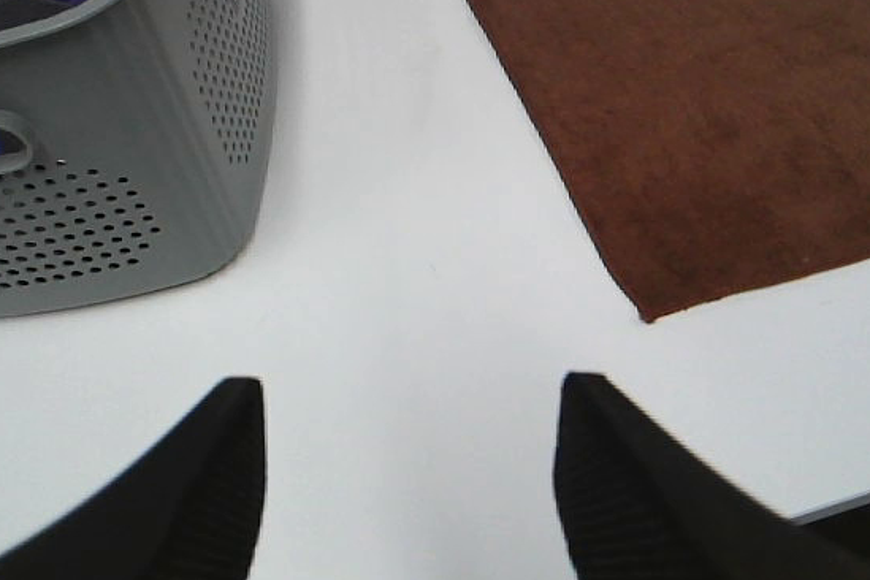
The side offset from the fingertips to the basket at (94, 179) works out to 15 cm to the left.
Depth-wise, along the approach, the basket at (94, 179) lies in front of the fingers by 26 cm.
